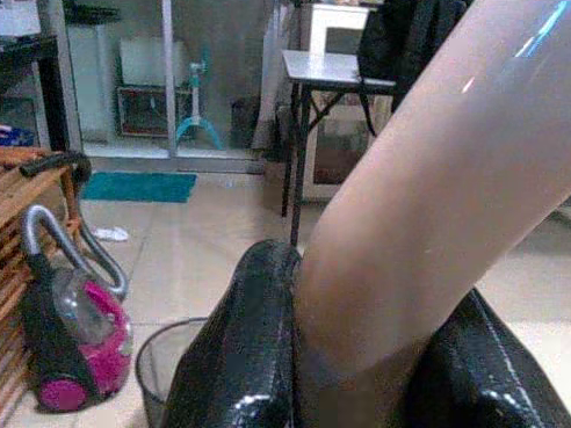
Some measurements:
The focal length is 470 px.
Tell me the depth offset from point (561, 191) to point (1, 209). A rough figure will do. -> Approximately 0.84 metres.
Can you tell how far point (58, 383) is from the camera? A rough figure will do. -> About 0.95 metres from the camera.
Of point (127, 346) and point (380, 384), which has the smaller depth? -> That's point (380, 384).
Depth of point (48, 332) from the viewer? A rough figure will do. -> Estimated at 0.94 metres.
